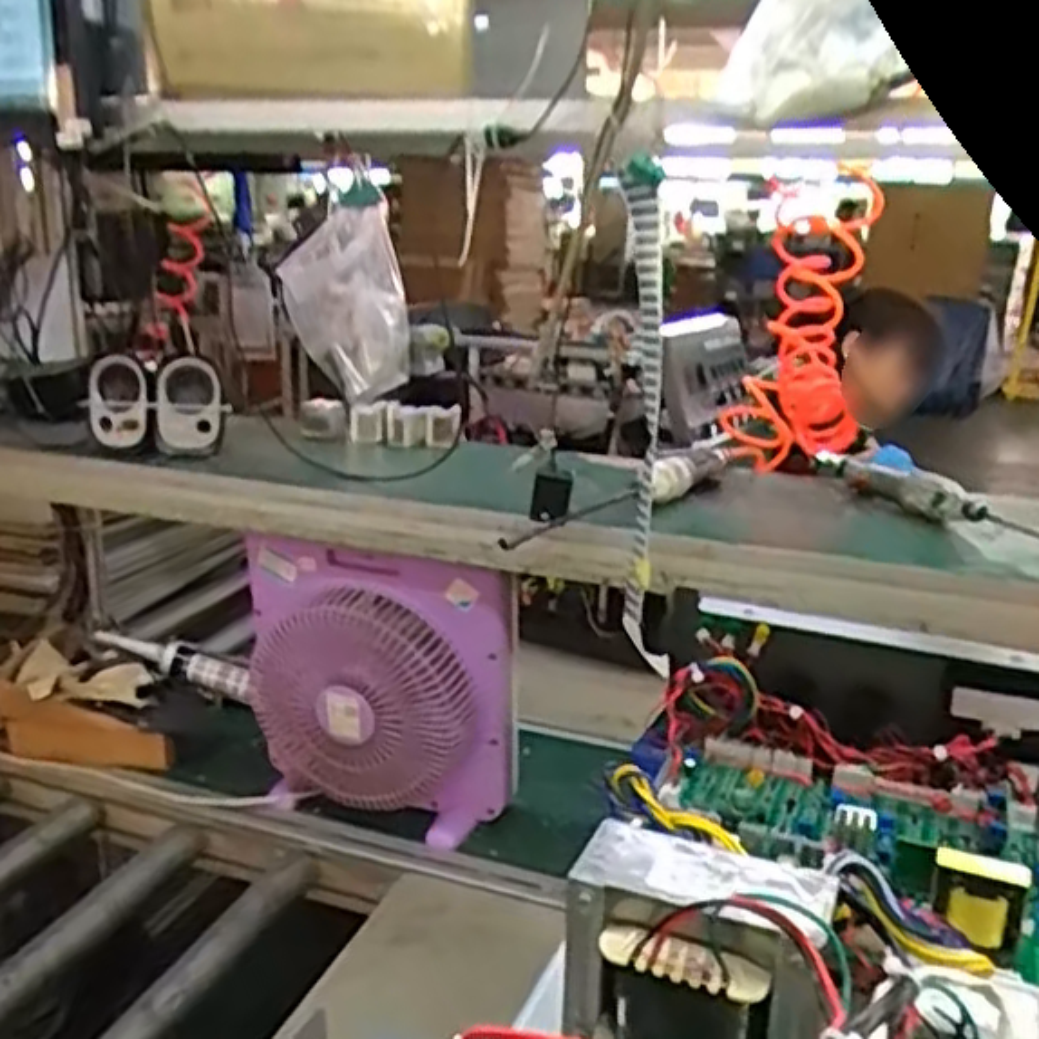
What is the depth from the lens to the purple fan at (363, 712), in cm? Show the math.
Edge pixels: (427, 558), (429, 845)
Physical size across the view ≈ 32.6 cm
Apparent size = sqrt((429 - 427)^2 + (845 - 558)^2) = 287 px
Focal length ≈ 1050 px
Depth = focal length * physical size / apparent size = 1050 * 32.6 / 287 = 119.3 cm
